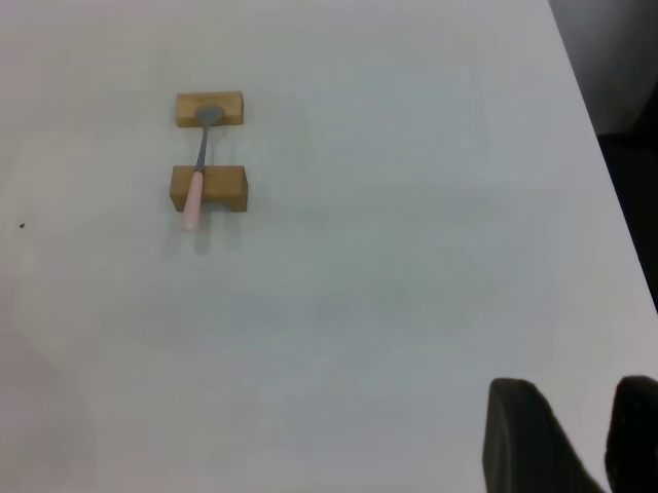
Q1. Estimate the distance between the camera and the spoon located at (196, 186). Use centimeters.
A1. 52.0 cm

Q2. am i right that the point at (505, 442) is further from camera than the point at (321, 460)
Return a boolean.
A2. false

Q3. Tell me the distance from the camera to the point at (401, 423). Use centimeters.
A3. 46.2 cm

Q4. Tell me the distance from the viewpoint to the point at (409, 315). Use centimeters.
A4. 50.4 cm

Q5. is the point at (306, 430) closer than 19 cm to the camera
Return a boolean.
A5. false

Q6. How far away from the viewer does the point at (533, 295) sit, in centimeters?
A6. 51.4 cm

